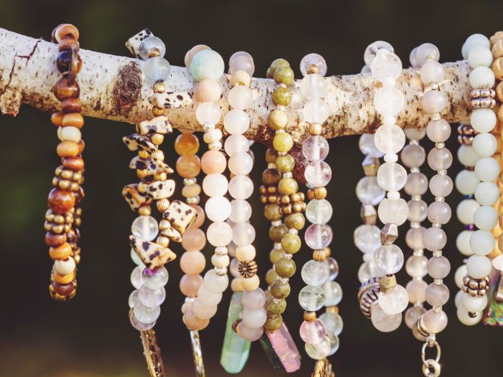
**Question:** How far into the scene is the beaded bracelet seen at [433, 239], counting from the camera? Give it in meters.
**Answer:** 0.331

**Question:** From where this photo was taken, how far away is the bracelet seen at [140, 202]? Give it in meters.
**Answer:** 0.298

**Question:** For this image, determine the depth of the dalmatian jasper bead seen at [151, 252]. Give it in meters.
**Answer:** 0.298

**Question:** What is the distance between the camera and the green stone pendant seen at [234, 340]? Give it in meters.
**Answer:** 0.338

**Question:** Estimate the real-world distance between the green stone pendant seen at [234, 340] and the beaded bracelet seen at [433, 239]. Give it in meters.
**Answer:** 0.070

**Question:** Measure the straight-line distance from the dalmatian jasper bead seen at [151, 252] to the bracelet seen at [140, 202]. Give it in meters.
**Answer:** 0.014

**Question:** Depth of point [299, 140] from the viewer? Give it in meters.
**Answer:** 0.317

